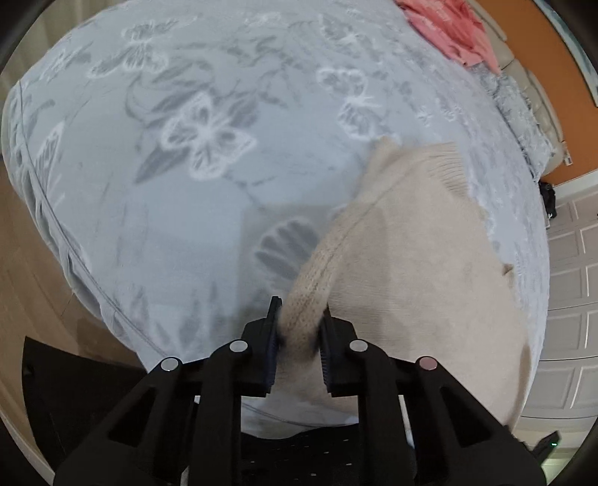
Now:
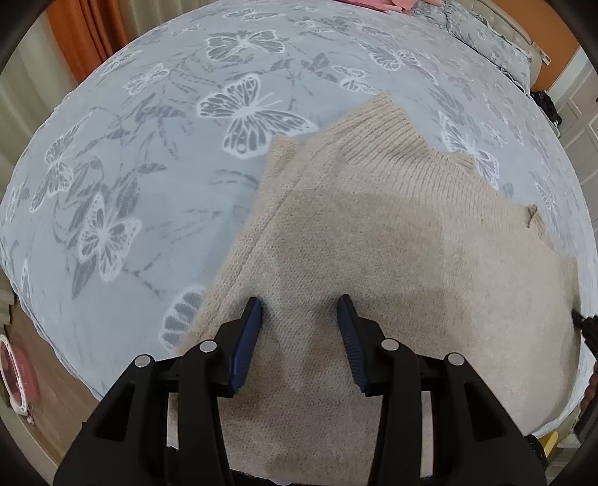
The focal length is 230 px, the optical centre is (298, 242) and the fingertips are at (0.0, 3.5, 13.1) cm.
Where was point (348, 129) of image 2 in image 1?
[432, 157]
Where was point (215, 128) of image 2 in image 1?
[331, 100]
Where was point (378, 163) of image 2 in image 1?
[438, 188]
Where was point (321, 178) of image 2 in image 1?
[414, 184]
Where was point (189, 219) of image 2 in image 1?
[306, 161]
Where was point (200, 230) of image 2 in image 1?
[314, 174]
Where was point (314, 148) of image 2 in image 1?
[411, 160]
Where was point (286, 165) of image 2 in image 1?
[392, 163]
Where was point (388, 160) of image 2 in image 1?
[444, 187]
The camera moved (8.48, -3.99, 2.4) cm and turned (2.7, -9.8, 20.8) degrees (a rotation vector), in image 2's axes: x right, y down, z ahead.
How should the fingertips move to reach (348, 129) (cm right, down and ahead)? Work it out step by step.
Same point in image 1: (432, 157)
Lens distortion: too large to triangulate
Estimated depth ≈ 14.7 cm
Right of the camera ≈ 3.5 cm
Down from the camera ≈ -8.0 cm
From the fingertips = (right, down, depth) - fingertips = (3.5, -8.0, 14.7) - (0.0, 3.5, 13.1) = (3.5, -11.5, 1.6) cm
Between the fingers? no
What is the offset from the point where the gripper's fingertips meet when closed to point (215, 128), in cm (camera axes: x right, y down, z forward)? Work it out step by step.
Same point in image 1: (331, 100)
Lens distortion: too large to triangulate
Estimated depth ≈ 16.6 cm
Right of the camera ≈ -7.0 cm
Down from the camera ≈ -9.5 cm
From the fingertips = (right, down, depth) - fingertips = (-7.0, -9.5, 16.6) - (0.0, 3.5, 13.1) = (-7.0, -13.0, 3.5) cm
Between the fingers? no
